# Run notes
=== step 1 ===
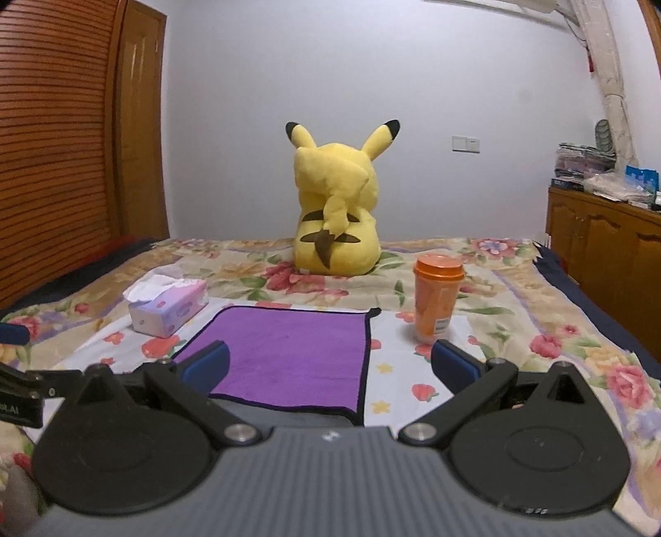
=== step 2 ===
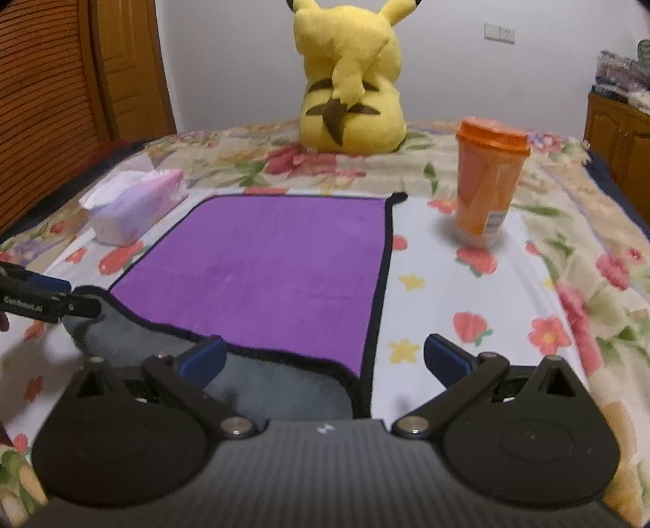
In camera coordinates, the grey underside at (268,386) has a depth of 17.0 centimeters.
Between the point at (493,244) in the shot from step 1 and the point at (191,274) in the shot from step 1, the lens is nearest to the point at (191,274) in the shot from step 1.
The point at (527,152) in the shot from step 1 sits 142.6 centimeters from the camera.
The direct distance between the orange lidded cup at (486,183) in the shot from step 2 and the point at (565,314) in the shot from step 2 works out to 14.7 centimeters.
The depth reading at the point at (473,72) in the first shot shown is 133.2 centimeters.
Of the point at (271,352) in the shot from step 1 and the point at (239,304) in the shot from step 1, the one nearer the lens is the point at (271,352) in the shot from step 1.
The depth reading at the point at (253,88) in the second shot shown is 142.0 centimeters.
